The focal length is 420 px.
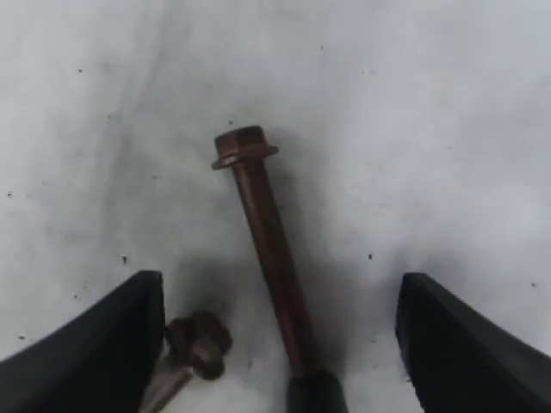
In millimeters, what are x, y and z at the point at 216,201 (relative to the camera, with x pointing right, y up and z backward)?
(-19, -4, -136)

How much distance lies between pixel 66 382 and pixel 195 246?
6.9 cm

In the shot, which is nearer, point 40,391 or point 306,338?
point 40,391

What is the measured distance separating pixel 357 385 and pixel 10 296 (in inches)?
4.44

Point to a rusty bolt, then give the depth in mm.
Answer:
(265,237), 124 mm

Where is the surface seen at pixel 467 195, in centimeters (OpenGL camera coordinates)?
(6.1, -0.2, -13.6)

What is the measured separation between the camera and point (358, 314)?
0.14 meters

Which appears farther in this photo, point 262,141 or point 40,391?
point 262,141

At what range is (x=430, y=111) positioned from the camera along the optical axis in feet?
0.45

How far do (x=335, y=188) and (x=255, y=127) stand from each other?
33mm

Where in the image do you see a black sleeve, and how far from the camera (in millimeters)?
(314,397), 111 millimeters

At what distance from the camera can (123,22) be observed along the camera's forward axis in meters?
0.14

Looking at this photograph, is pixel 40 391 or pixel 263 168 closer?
pixel 40 391

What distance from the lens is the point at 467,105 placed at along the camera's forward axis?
13.7 centimetres

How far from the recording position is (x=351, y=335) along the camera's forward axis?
0.443ft

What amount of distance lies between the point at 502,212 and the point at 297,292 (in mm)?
70

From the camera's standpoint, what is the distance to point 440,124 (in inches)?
5.39

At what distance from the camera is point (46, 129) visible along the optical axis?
13.7 centimetres

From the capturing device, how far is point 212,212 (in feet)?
0.45
